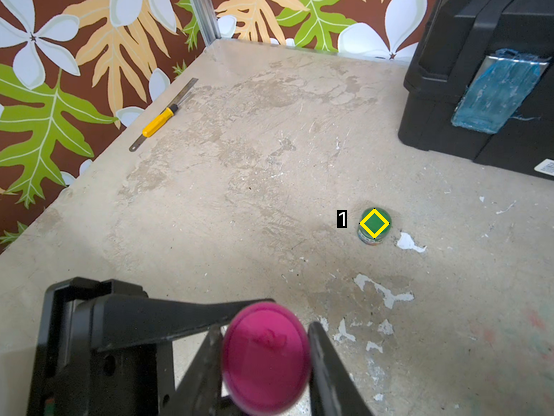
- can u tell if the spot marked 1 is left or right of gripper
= right
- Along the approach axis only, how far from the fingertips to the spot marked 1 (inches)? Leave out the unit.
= 7.0
